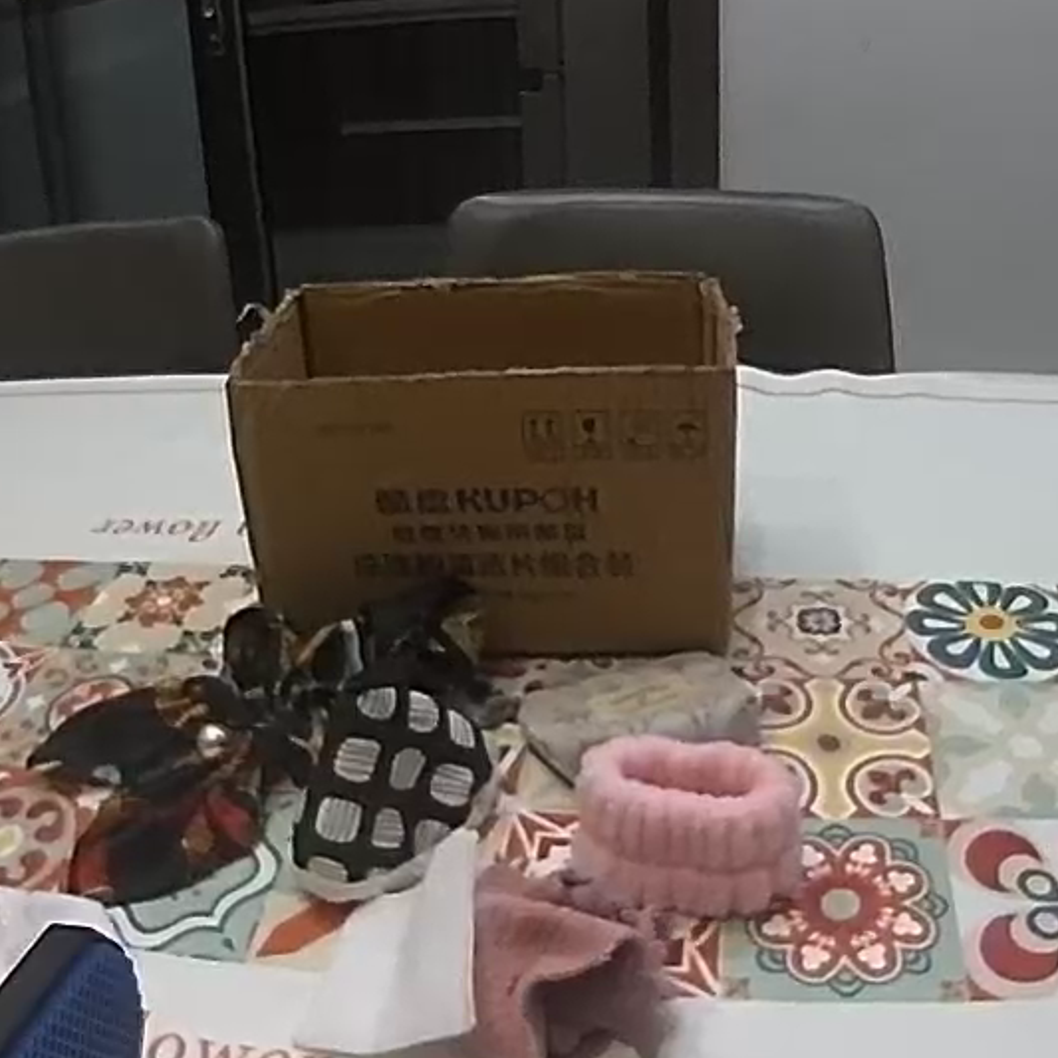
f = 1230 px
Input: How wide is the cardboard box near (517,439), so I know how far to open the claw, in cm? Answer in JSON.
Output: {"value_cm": 22.8}
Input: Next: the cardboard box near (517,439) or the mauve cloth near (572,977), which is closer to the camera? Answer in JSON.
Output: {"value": "mauve cloth"}
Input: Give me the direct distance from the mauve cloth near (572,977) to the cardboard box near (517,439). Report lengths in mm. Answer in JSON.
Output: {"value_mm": 246}
